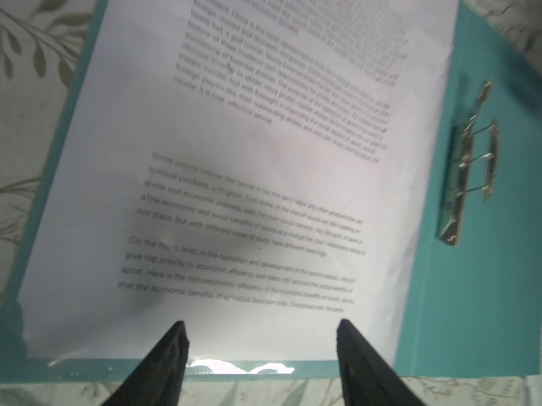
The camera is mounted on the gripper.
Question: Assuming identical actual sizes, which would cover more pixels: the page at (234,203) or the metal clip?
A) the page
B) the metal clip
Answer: A

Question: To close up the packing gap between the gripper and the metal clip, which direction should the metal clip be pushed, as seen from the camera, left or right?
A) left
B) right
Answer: A

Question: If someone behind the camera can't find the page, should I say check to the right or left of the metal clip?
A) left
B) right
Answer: A

